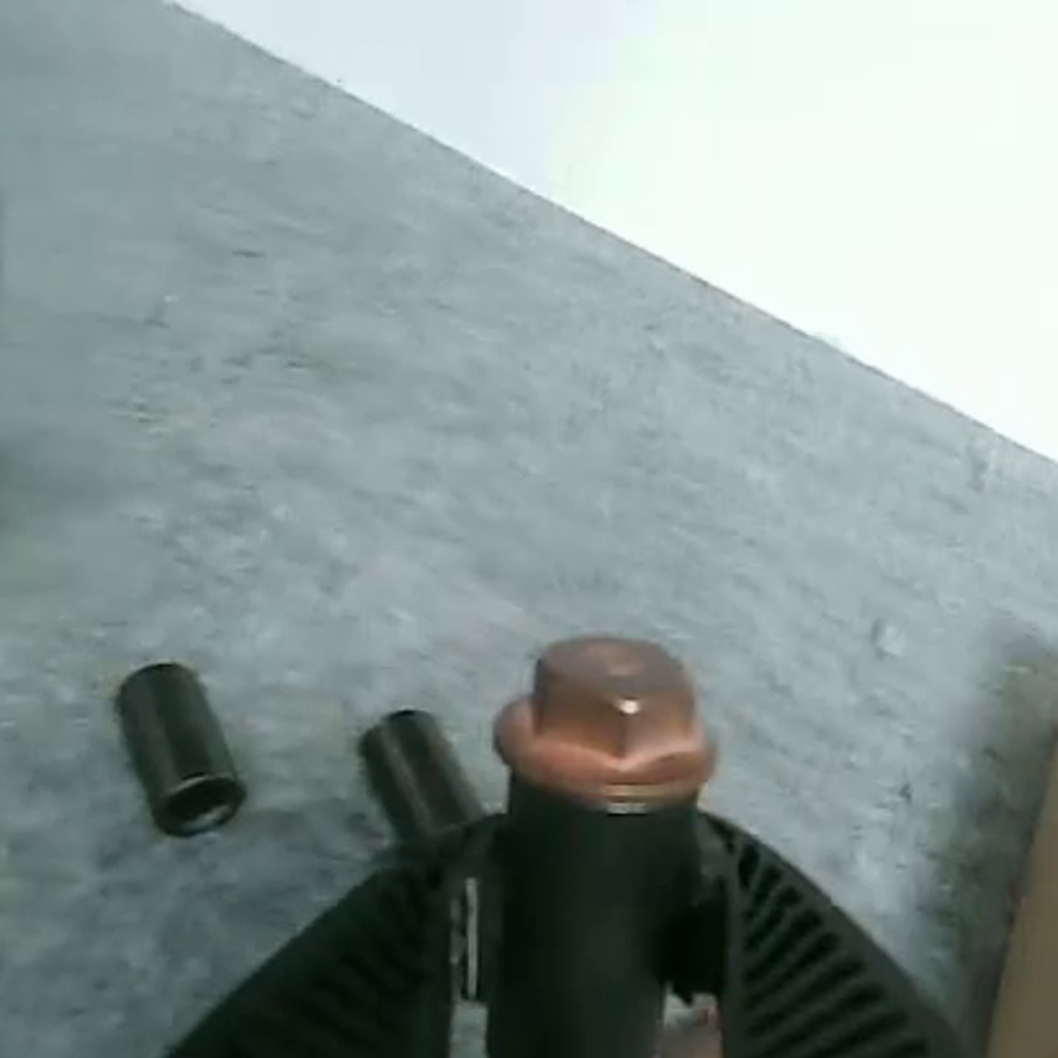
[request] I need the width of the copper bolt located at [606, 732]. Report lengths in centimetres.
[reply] Looks like 2.0 cm.
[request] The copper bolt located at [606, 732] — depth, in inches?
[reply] The copper bolt located at [606, 732] sits about 4.3 in away.
